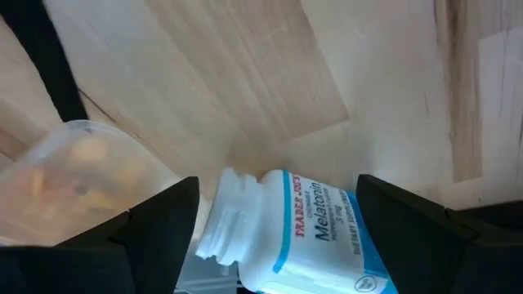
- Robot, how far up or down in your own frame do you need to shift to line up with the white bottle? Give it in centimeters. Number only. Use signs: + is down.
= 1.3
